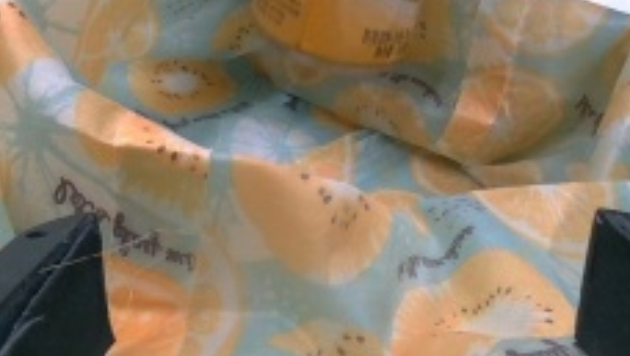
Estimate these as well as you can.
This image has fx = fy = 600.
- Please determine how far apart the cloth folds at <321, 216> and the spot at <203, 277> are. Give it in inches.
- Around 0.9 inches.
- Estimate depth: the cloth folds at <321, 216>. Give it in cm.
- Around 9.9 centimeters.
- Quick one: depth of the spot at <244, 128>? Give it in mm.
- Around 242 millimeters.
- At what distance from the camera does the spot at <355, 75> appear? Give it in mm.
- Around 252 millimeters.
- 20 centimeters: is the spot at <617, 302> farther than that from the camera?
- No.
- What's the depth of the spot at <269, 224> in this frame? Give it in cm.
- Around 9.8 centimeters.
